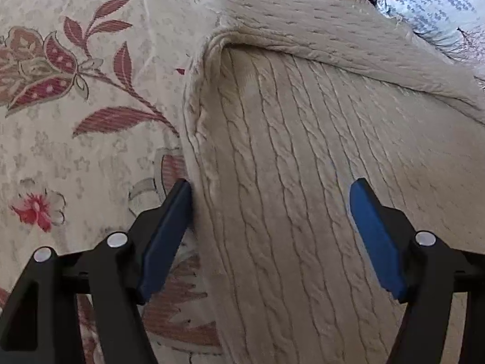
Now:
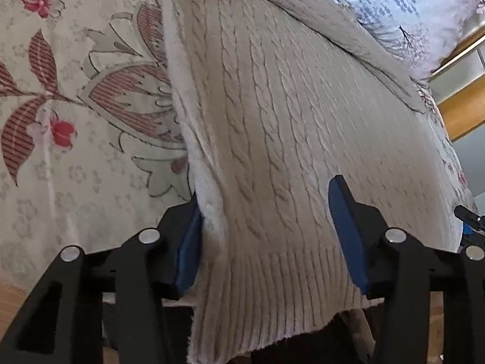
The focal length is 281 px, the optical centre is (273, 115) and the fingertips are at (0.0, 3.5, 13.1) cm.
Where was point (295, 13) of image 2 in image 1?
[355, 69]
